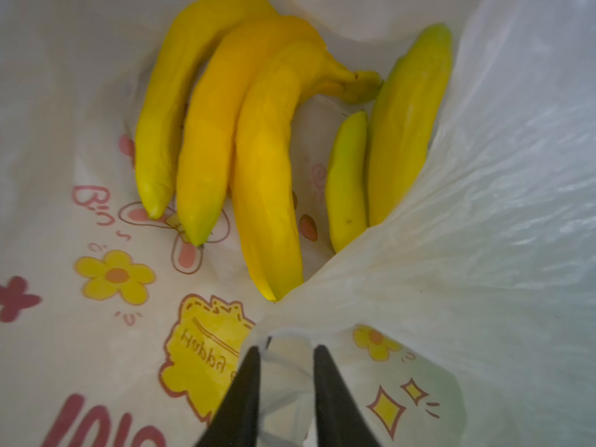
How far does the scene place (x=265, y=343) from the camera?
0.344 feet

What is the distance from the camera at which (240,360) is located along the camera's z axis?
14.5cm

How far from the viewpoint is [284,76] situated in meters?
0.15

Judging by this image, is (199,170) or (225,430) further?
(199,170)

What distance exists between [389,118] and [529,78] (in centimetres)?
4.9

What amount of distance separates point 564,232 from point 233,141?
0.16 metres

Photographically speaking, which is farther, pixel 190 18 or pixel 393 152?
pixel 190 18

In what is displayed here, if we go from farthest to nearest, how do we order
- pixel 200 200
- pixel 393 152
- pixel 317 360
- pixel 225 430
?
pixel 200 200, pixel 393 152, pixel 317 360, pixel 225 430

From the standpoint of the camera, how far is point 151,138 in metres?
0.16

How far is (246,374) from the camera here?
78 millimetres

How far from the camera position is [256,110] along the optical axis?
146 mm

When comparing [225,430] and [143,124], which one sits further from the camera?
[143,124]

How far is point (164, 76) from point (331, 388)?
0.18 m

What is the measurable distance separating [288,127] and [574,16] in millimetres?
115

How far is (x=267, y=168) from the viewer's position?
14.6 cm

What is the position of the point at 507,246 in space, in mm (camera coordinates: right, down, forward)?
(79, 8, 98)

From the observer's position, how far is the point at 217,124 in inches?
5.94

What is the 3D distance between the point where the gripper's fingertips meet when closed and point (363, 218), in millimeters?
81

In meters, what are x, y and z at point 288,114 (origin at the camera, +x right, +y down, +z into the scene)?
(-0.006, -0.062, 0.153)

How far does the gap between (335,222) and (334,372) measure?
0.306 feet

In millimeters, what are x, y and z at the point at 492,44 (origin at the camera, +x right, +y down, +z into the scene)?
(63, -54, 83)

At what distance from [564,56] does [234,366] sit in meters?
0.19

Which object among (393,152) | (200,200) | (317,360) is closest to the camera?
(317,360)

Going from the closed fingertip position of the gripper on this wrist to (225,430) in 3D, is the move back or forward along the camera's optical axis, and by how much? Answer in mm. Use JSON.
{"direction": "back", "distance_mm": 36}

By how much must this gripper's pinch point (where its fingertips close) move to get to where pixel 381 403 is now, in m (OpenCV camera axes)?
(0.054, 0.051, 0.059)

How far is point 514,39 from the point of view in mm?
81

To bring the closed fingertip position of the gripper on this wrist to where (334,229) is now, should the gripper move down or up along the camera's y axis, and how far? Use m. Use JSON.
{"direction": "up", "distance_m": 0.046}
